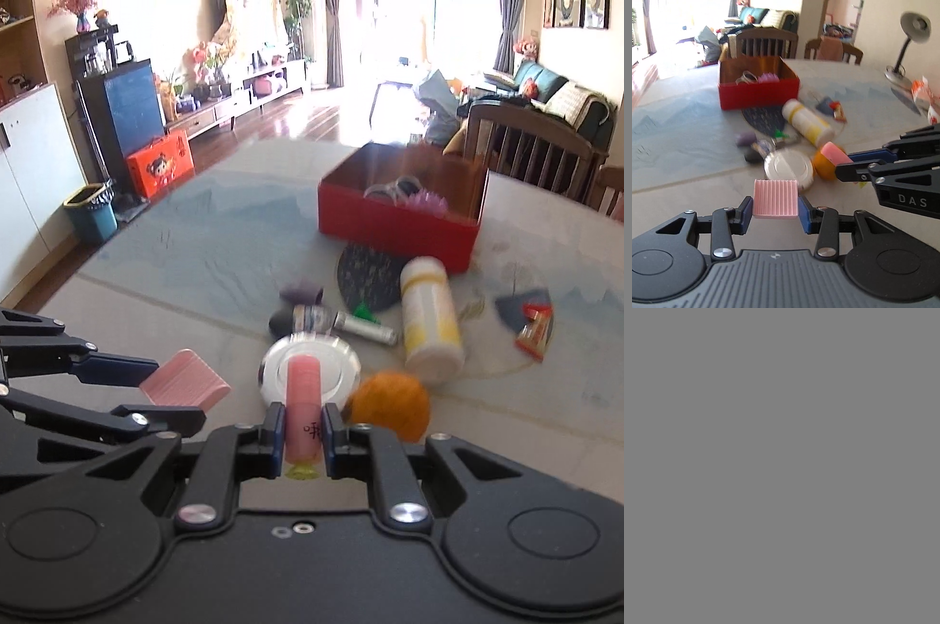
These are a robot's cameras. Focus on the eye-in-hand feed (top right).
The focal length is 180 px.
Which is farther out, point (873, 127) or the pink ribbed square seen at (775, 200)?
point (873, 127)
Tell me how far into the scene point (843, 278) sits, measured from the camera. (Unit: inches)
1.8 inches
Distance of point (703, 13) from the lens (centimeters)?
302.9 centimeters
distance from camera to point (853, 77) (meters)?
0.619 meters
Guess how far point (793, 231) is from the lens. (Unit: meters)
0.219 meters
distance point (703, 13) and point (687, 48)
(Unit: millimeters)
1684 millimeters
